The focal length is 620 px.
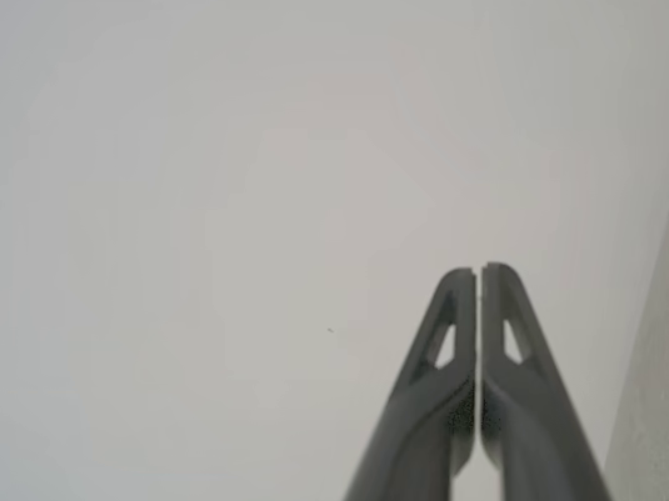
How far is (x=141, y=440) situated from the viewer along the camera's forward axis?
2.837 ft

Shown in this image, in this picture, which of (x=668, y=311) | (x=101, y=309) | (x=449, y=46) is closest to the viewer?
(x=668, y=311)

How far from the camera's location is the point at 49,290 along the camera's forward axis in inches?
29.14

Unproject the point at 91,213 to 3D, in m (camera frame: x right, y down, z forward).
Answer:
(-0.235, -0.040, 0.677)

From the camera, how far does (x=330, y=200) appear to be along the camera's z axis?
0.621 meters

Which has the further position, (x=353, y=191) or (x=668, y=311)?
(x=353, y=191)

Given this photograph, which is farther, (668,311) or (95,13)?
(95,13)

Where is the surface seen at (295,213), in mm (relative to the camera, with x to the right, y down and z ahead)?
(-35, -37, 632)

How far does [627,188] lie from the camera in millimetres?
581

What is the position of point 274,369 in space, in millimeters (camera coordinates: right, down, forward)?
(-62, 133, 747)

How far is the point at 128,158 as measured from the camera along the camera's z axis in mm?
635

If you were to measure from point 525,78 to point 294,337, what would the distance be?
1.238 ft

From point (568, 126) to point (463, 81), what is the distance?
0.368 ft

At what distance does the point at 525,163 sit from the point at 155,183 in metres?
0.363

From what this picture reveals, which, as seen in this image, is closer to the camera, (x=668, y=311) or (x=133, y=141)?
(x=668, y=311)

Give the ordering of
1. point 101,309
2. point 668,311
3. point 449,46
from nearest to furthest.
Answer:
1. point 668,311
2. point 449,46
3. point 101,309

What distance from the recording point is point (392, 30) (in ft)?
1.750

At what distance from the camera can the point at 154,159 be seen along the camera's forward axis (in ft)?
2.077

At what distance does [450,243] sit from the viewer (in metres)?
0.643

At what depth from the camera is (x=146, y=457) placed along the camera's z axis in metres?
0.884

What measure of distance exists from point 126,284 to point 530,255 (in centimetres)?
43.1

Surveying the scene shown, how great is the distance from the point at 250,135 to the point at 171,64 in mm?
92

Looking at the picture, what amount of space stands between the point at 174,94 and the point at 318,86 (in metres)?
0.130
